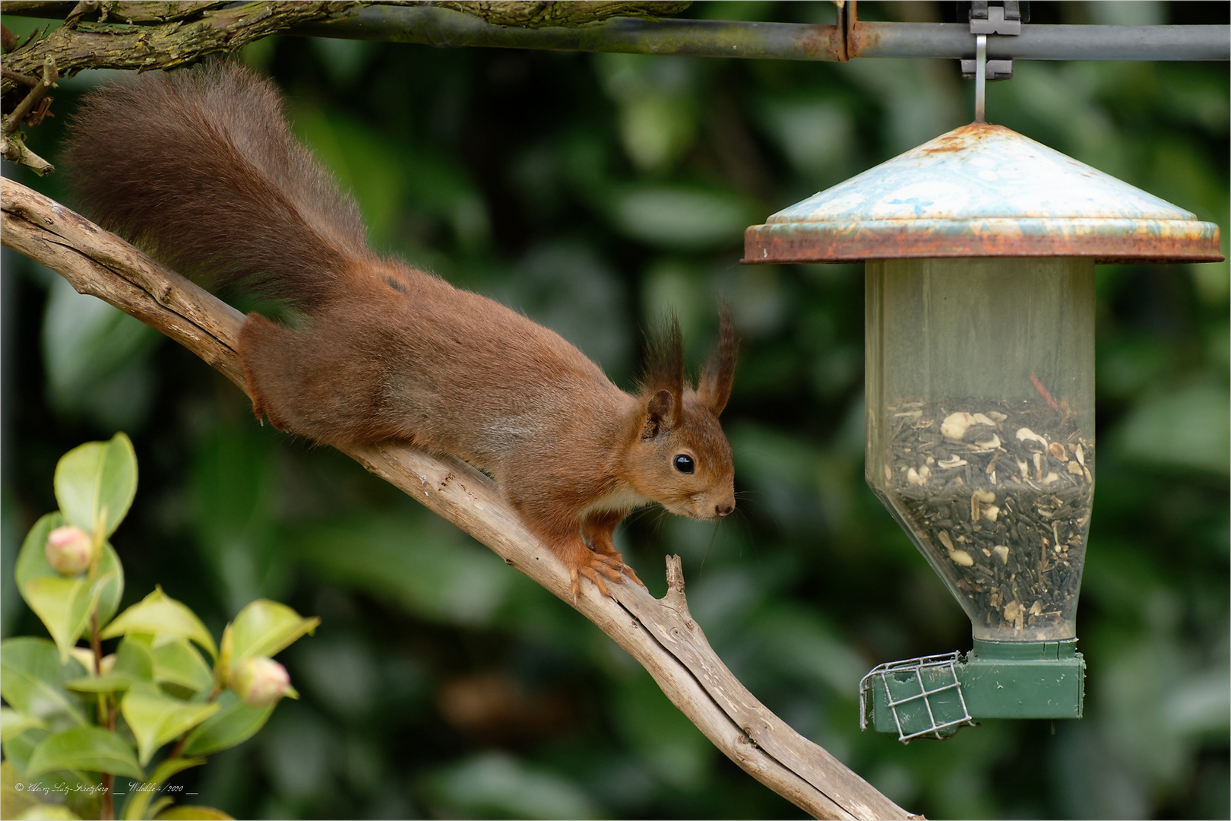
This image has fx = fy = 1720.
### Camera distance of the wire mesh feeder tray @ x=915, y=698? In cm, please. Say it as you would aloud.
Seventy-seven centimetres

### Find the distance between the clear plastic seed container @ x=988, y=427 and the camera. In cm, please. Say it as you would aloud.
Seventy-six centimetres

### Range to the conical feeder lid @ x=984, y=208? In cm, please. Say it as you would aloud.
Sixty-six centimetres

